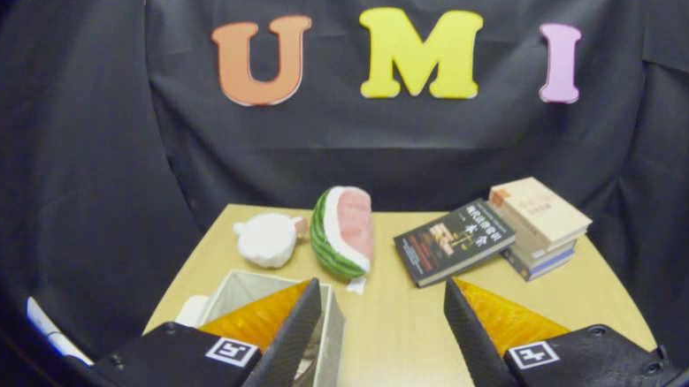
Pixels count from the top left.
closest between the black cloth wall located at 396,145 and the storage box located at 330,348: storage box
point 559,90 z-depth (cm): 67.4
the wooden worktop located at 396,330 depth from viewpoint (cm): 50.7
Euclidean the black cloth wall located at 396,145–the storage box located at 330,348 (cm): 68.9
point 293,176 camera depth (cm): 97.8
camera-nearest of point 477,282 and point 301,100: point 477,282
